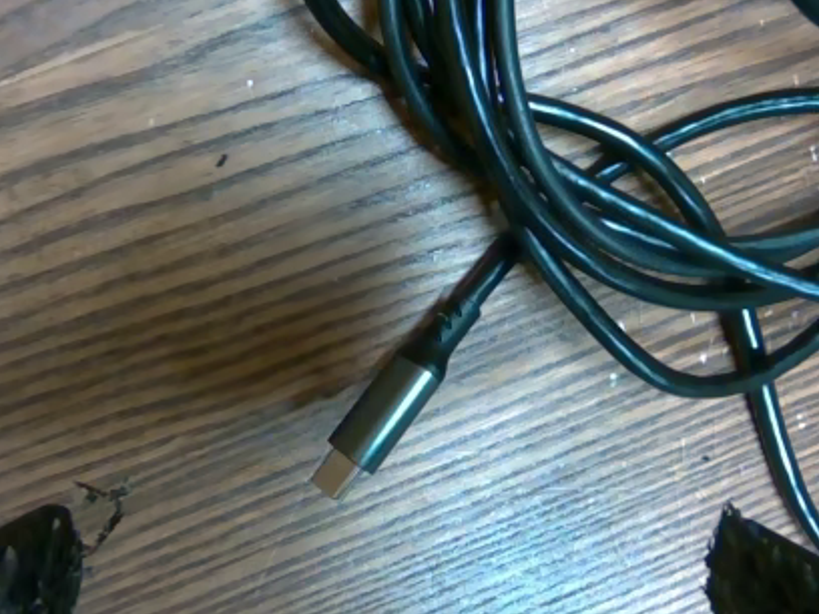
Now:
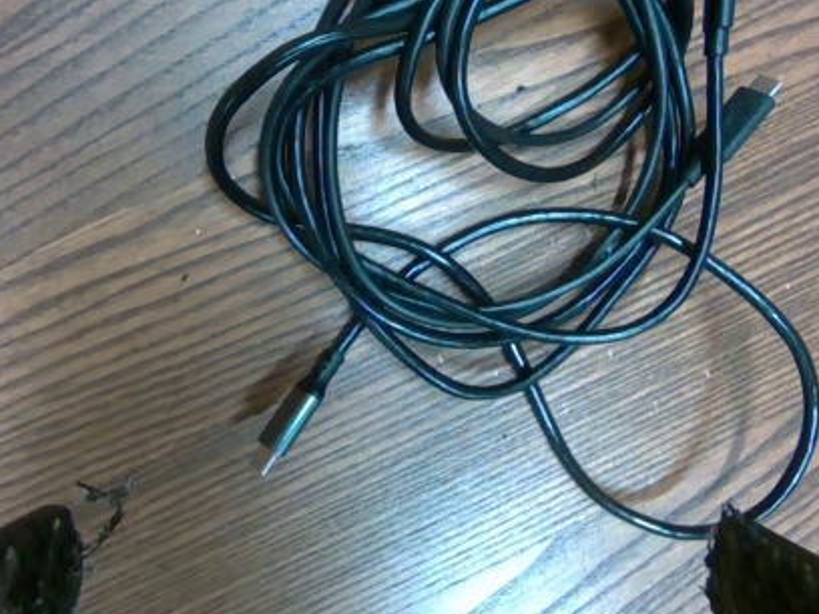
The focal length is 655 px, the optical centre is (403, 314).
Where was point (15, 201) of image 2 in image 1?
out of view
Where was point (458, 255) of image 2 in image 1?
[673, 158]
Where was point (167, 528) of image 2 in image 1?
[165, 574]
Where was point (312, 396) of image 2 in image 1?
[426, 372]
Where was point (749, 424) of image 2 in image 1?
out of view
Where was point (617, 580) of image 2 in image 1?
out of view
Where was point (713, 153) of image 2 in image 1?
out of view
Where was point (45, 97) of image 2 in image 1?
out of view
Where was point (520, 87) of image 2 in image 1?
out of view
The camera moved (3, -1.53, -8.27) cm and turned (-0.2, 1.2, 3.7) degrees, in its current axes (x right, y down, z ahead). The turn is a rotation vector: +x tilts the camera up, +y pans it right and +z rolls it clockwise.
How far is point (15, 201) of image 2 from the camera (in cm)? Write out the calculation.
In image 1: out of view, so can't triangulate
Estimated depth ≈ 19.1 cm
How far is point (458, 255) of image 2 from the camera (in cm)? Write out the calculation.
In image 1: (673, 158)
Lens distortion: small
With the camera's turn undone = (673, 158) rotated by (0.2, -1.2, -3.7) degrees = (647, 140)
Shift in x = 647 − 458 = 189 px
Pixels from centre = 647 − 403 = 244 px
Depth = (focal length × move right − pixels from centre × move ahead) / shift = (655 × 3 − 244 × (-8.27)) / 189 = (1965 − (-2017.88)) / 189 = 3982.88 / 189 = 21.1 cm
